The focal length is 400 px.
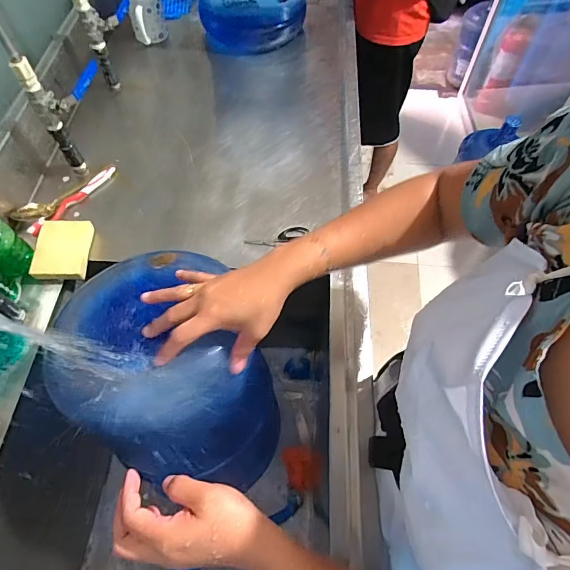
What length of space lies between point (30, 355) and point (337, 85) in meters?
0.784

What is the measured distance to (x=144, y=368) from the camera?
1.344 feet

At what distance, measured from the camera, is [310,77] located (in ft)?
2.902

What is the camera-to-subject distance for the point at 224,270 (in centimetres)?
54.1

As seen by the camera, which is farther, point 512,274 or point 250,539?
point 250,539

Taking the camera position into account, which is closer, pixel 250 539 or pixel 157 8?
pixel 250 539

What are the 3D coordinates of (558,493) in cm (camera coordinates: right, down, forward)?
(14.1, 10.8, 20.4)

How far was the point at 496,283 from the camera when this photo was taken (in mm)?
285

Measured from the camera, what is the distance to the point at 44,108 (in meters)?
0.626

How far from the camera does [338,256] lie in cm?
42.1

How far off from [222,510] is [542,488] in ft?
0.778

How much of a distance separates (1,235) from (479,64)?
2.500 metres

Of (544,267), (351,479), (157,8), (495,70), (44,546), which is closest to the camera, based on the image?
(544,267)

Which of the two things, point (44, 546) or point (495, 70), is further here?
point (495, 70)

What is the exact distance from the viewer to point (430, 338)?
0.994 ft

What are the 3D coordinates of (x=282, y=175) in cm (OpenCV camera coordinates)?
(-0.5, -20.8, 75.4)

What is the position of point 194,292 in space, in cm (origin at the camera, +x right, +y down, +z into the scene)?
(-10.0, 0.8, 43.6)

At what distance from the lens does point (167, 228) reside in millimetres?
724

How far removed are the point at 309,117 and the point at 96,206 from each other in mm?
459

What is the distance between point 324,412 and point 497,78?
2102 mm

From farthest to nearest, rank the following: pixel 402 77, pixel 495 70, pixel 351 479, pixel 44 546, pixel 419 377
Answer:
pixel 495 70 → pixel 402 77 → pixel 44 546 → pixel 351 479 → pixel 419 377

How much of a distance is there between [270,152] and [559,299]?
2.103 feet

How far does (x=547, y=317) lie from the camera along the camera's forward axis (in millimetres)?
232
